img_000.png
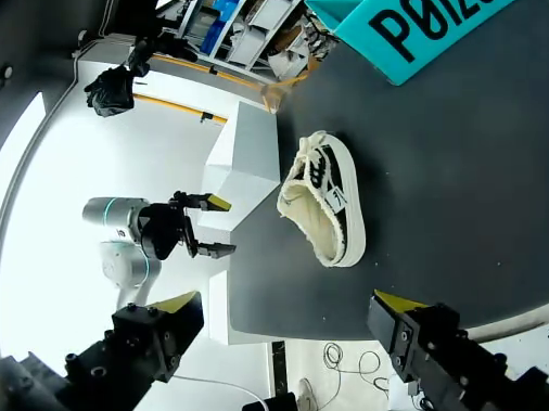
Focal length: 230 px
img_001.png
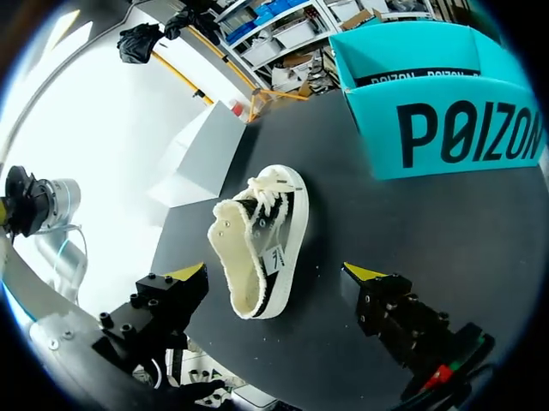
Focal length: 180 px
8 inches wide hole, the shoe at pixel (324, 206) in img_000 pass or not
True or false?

true

